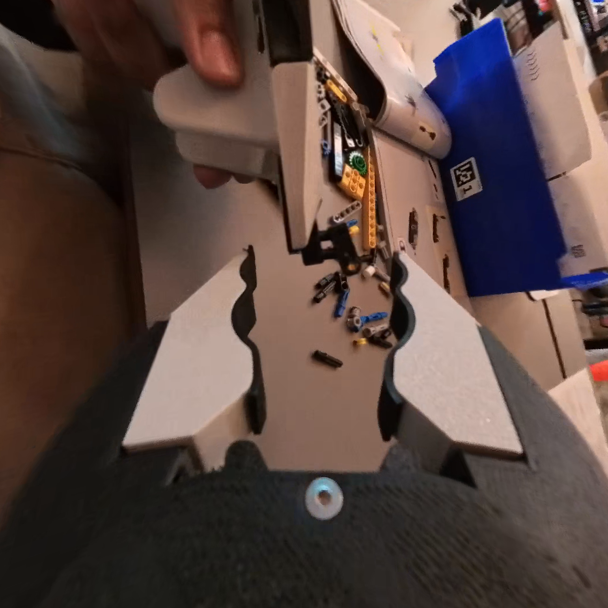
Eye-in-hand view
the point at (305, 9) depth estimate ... 0.096 m
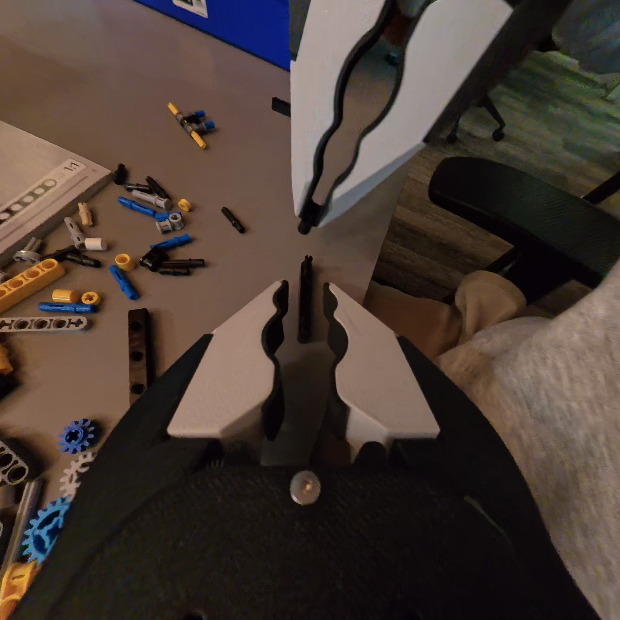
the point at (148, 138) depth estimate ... 0.203 m
